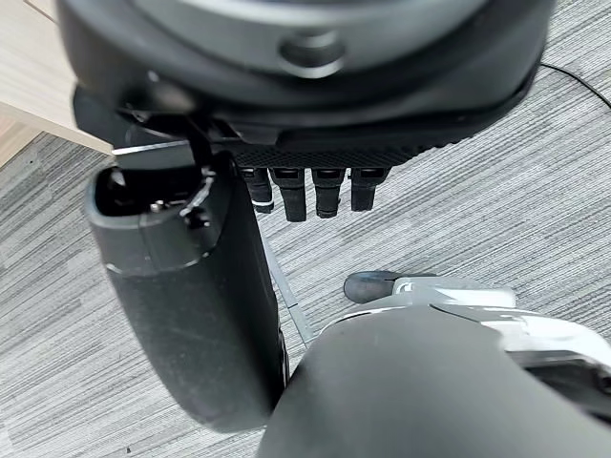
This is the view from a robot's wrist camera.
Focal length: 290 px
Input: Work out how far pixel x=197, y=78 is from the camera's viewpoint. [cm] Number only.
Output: 4.7
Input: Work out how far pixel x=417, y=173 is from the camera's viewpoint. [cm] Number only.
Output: 56.8
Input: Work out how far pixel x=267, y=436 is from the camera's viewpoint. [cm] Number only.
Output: 7.2
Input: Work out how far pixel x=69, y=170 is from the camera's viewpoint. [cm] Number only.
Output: 77.8
